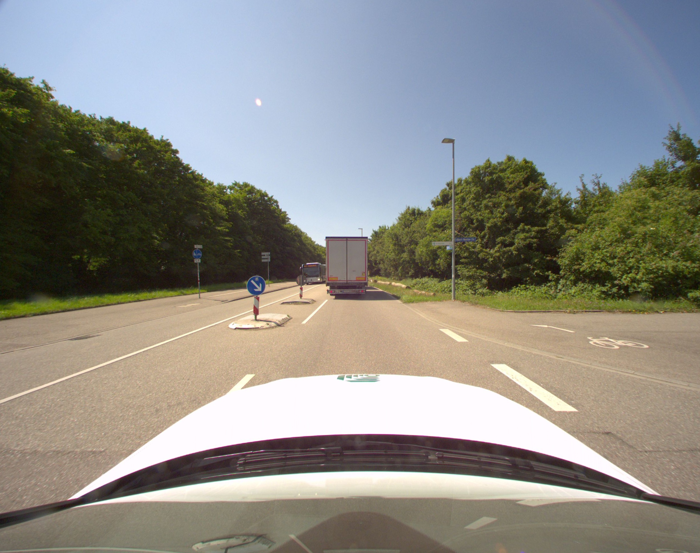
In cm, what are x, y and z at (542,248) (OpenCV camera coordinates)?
(1148, -160, 1606)

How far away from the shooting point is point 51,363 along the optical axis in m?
4.89

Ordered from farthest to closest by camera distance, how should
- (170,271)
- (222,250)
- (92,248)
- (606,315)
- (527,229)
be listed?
(222,250)
(170,271)
(92,248)
(527,229)
(606,315)

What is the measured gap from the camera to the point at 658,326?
6.58 meters

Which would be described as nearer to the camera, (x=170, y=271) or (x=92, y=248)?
(x=92, y=248)

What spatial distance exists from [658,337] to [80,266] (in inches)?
1518

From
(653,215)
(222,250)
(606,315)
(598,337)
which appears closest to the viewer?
(598,337)

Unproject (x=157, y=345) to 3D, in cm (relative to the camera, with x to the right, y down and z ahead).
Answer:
(-439, 155, 581)

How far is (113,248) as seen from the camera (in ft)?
65.9

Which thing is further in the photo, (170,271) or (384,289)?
(170,271)

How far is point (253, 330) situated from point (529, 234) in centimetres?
1449

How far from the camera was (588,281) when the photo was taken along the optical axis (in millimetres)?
11325

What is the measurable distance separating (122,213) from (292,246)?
36.8 metres

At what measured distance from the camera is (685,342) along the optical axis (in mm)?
5273

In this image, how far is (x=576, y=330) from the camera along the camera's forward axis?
21.1ft

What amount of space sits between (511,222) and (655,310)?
8429 mm

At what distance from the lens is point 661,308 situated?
8.42 m

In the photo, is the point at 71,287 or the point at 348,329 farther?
the point at 71,287

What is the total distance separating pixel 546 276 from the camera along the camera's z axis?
13.7 metres

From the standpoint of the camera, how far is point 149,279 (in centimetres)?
2830

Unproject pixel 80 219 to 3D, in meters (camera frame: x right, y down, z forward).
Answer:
(-18.99, -3.76, 18.13)

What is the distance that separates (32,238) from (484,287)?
29.7 meters

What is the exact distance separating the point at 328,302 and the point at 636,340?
11371 mm
